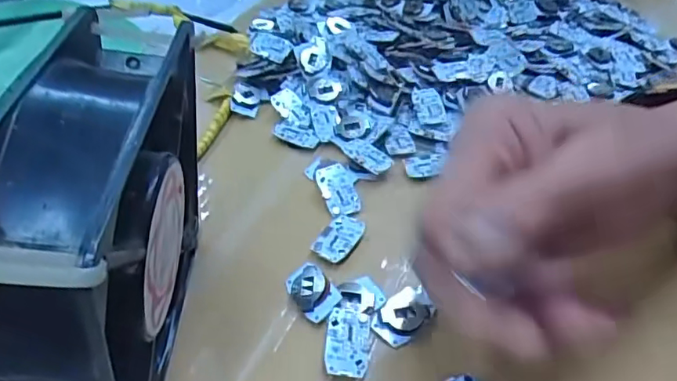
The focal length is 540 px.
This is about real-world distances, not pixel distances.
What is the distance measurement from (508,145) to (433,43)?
23.3cm

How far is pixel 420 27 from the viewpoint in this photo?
43.6cm

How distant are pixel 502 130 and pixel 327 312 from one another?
0.108 m

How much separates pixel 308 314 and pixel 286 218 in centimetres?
6.4

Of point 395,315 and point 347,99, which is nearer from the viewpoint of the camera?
point 395,315

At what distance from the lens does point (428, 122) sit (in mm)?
343

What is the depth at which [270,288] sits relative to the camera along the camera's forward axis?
0.255 metres

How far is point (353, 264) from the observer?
265 millimetres

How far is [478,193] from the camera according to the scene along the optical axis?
184 millimetres

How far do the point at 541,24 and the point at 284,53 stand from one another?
0.236 metres

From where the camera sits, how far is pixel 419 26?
438 millimetres

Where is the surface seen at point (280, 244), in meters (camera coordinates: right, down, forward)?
(-0.029, 0.027, 0.273)

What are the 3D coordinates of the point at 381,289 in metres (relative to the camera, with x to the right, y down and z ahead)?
(0.020, 0.046, 0.254)

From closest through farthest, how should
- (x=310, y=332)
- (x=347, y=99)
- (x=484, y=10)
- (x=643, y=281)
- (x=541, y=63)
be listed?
(x=310, y=332)
(x=643, y=281)
(x=347, y=99)
(x=541, y=63)
(x=484, y=10)

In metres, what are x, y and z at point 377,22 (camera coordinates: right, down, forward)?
(0.029, -0.127, 0.411)

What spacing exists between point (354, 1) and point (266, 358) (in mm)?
353

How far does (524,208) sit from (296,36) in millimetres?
254

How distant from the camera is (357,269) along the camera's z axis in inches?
10.39

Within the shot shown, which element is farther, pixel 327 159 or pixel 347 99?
pixel 347 99

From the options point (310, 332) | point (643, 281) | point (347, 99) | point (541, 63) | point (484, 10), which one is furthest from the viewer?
point (484, 10)

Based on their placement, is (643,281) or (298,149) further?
(298,149)

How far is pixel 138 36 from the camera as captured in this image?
380mm

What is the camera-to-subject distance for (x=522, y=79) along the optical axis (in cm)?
38.2
